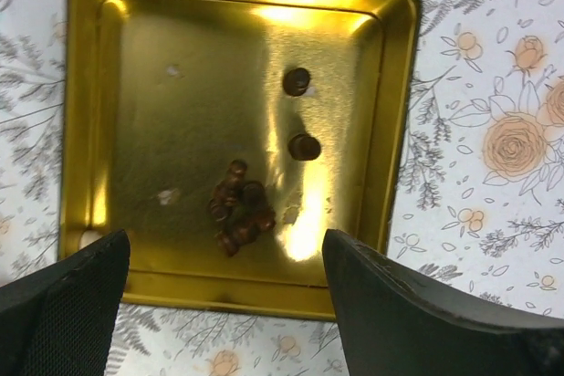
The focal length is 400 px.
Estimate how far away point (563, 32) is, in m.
0.234
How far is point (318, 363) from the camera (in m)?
0.265
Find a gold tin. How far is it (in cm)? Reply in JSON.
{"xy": [189, 38], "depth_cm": 23.4}
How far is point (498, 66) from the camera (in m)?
0.237
